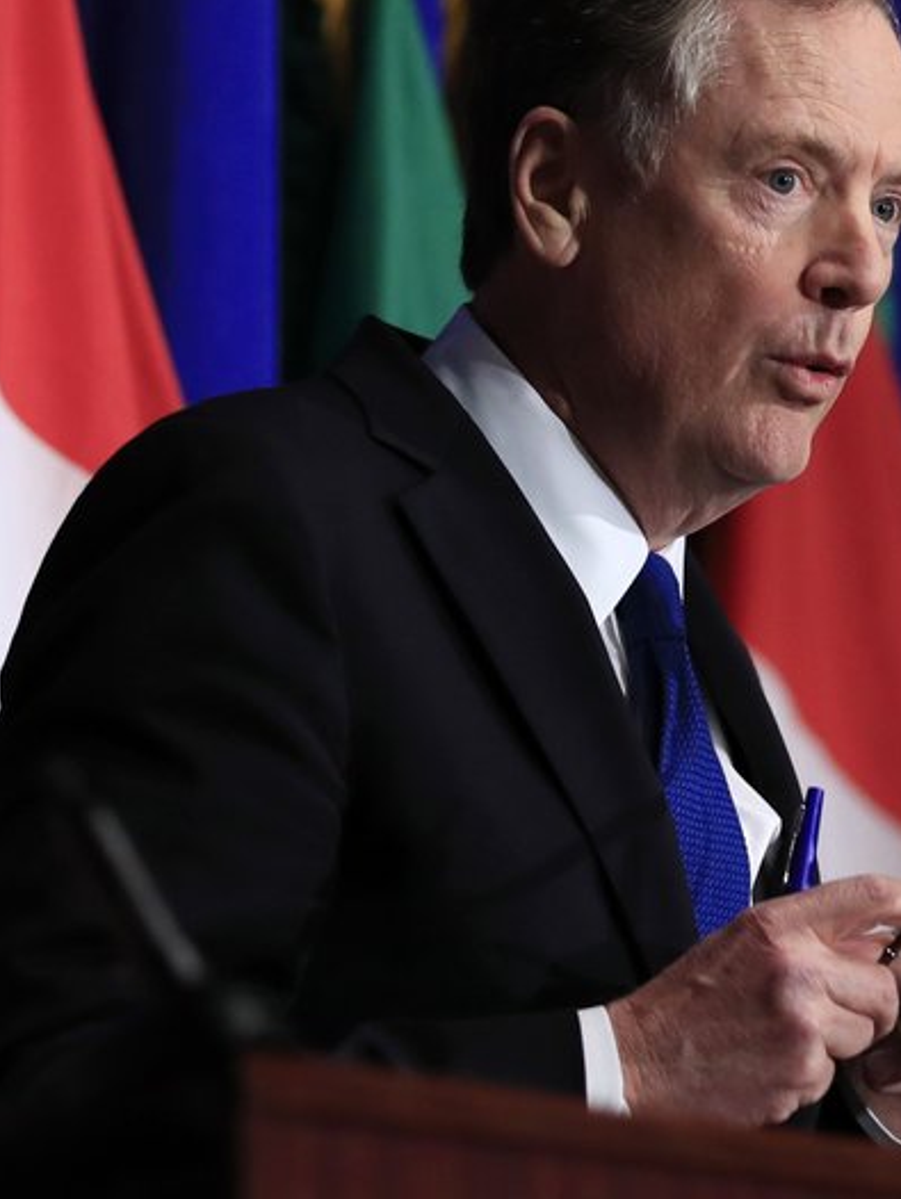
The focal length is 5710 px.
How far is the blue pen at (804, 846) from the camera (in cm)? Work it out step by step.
Edges: (808, 787), (802, 892)
Real size parallel to the image plane ≈ 6.9 cm
Size in pixels = √((808 - 802)² + (892 - 787)²) = 105 px
Depth = focal length · real size / size in pixels = 5710 · 6.9 / 105 = 375.2 cm
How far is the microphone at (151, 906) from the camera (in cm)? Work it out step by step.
Edges: (48, 769), (263, 1046)
Real size parallel to the image plane ≈ 13.4 cm
Size in pixels = √((263 - 48)² + (1046 - 769)²) = 351 px
Depth = focal length · real size / size in pixels = 5710 · 13.4 / 351 = 218.0 cm
